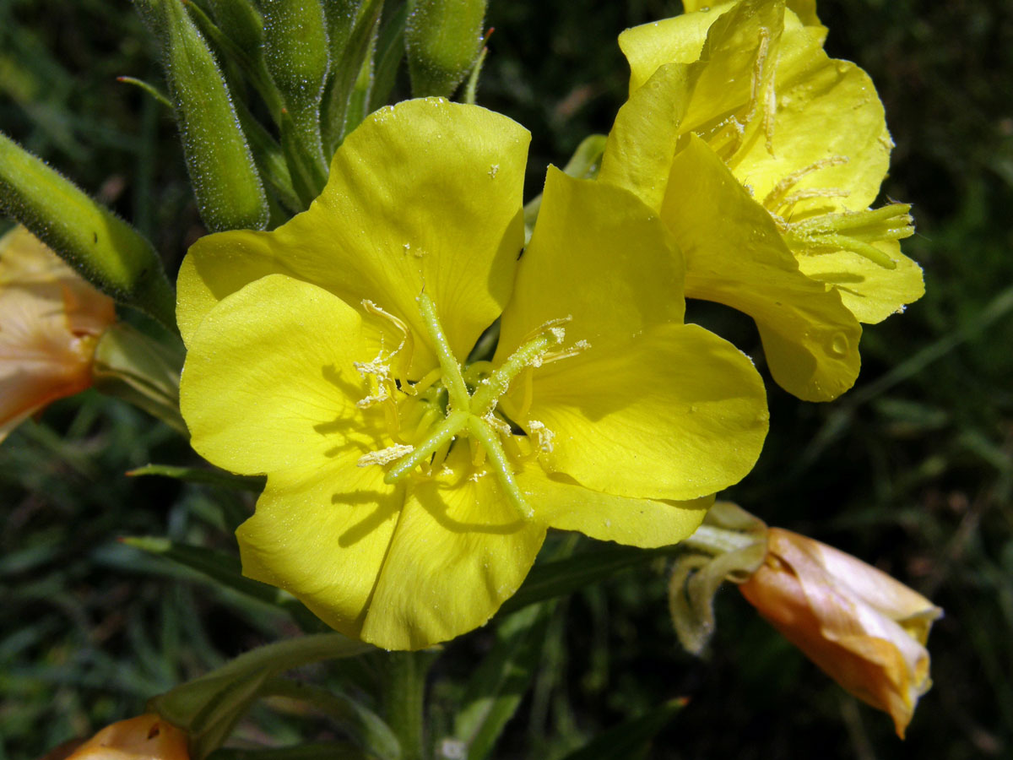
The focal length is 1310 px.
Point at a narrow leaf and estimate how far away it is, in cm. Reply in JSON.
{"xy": [203, 476], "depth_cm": 11.6}
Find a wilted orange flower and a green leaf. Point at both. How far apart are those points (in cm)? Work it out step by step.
Wilted orange flower: at (847, 621), depth ≈ 12.4 cm
Green leaf: at (227, 574), depth ≈ 12.9 cm
Offset across the image ≈ 6.0 cm
Depth offset = 12.9 − 12.4 = 0.5 cm
Total distance = √(offset across the image² + depth offset²) = √(6.0² + 0.5²) = 6.0 cm
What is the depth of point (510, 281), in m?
0.110
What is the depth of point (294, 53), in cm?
11.1
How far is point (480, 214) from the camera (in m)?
0.105
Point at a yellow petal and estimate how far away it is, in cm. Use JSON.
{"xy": [394, 224], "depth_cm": 10.6}
